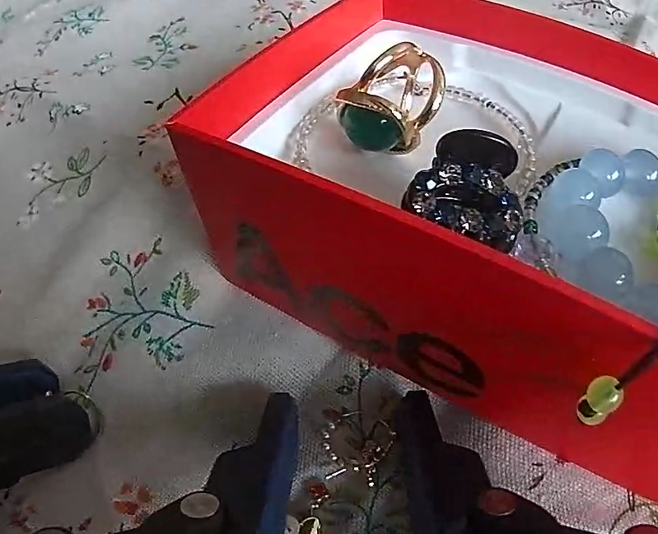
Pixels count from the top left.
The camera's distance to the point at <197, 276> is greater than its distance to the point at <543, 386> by 5.9 cm.
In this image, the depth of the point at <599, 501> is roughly 9.6 cm.
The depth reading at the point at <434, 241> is 8.0 cm.
